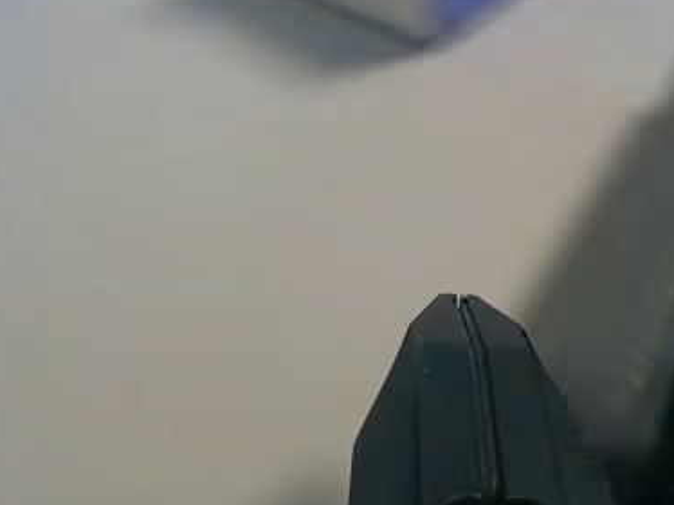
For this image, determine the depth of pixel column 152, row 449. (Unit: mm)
roughly 178 millimeters

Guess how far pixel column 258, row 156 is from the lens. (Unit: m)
roughly 0.246 meters

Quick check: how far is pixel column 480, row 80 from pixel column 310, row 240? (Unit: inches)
roughly 3.6 inches

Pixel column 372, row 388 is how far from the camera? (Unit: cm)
roughly 17.9 centimeters

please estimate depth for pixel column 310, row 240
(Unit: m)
roughly 0.216 meters

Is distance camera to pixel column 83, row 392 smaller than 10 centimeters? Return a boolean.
false

